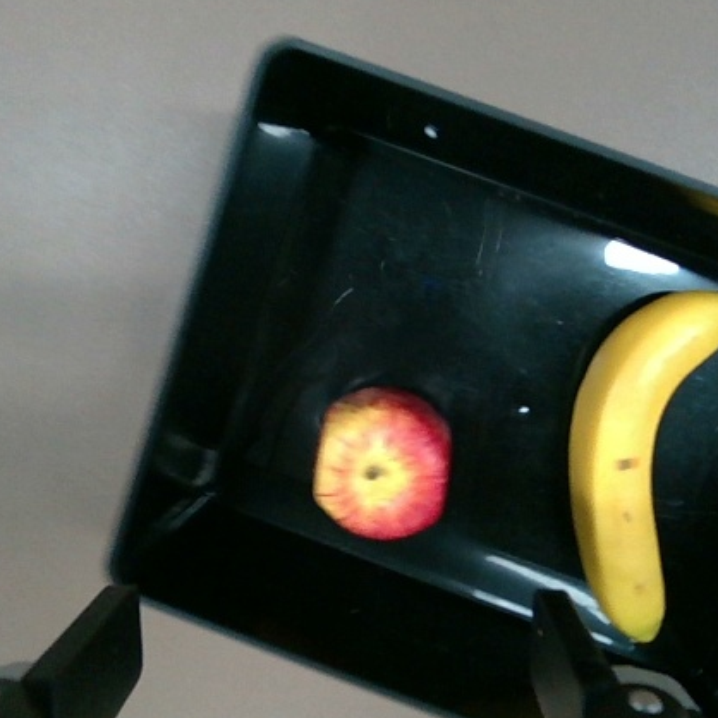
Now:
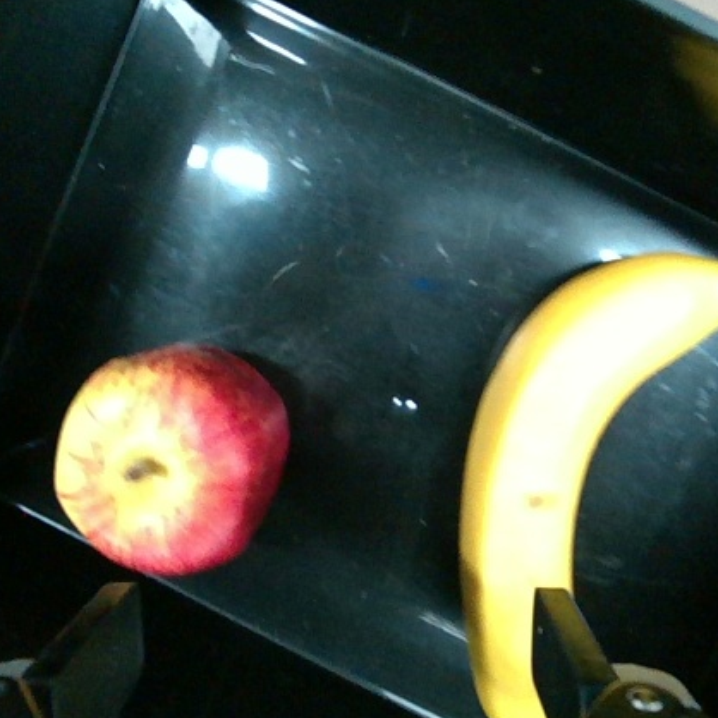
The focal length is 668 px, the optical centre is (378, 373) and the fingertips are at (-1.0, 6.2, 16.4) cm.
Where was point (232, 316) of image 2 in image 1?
[391, 362]
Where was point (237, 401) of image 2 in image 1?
[429, 421]
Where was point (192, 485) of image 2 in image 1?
[410, 478]
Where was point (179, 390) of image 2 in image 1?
[395, 419]
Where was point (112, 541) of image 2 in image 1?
[358, 521]
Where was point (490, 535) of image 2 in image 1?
[596, 490]
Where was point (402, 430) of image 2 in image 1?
[521, 428]
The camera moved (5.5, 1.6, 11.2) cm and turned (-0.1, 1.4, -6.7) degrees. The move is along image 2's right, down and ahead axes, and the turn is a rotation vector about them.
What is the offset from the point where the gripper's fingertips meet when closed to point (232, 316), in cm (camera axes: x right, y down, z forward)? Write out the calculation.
In image 1: (391, 362)
Lens distortion: small
Without the rotation = (391, 362) rotated by (0.1, -1.4, 6.7) degrees = (376, 361)
Shift in x = 376 - 232 = 144 px
Pixels from centre = 376 - 378 = -2 px
Depth = (focal length × move right - pixels from centre × move ahead) / shift = (668 × 5.5 - (-2) × 11.2) / 144 = (3674 - (-22.4)) / 144 = 3696.4 / 144 = 25.7 cm
Right of the camera = (x - centre x) × depth / focal length = (232 - 378) × 25.7 / 668 = -5.6 cm
Down from the camera = (y - centre y) × depth / focal length = (316 - 373) × 25.7 / 668 = -2.2 cm
Offset = (right, down, depth) - fingertips = (-5.6, -2.2, 25.7) - (-1.0, 6.2, 16.4) = (-4.6, -8.4, 9.3) cm
Between the fingers? no
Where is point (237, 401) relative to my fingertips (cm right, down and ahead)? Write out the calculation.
In image 1: (429, 421)
Lens distortion: small
Without the rotation = (429, 421) rotated by (0.1, -1.4, 6.7) degrees = (407, 424)
Shift in x = 407 - 237 = 170 px
Pixels from centre = 407 - 378 = 29 px
Depth = (focal length × move right - pixels from centre × move ahead) / shift = (668 × 5.5 - 29 × 11.2) / 170 = (3674 - 324.8) / 170 = 3349.2 / 170 = 19.7 cm
Right of the camera = (x - centre x) × depth / focal length = (237 - 378) × 19.7 / 668 = -4.2 cm
Down from the camera = (y - centre y) × depth / focal length = (401 - 373) × 19.7 / 668 = 0.8 cm
Offset = (right, down, depth) - fingertips = (-4.2, 0.8, 19.7) - (-1.0, 6.2, 16.4) = (-3.2, -5.4, 3.3) cm
Between the fingers? no
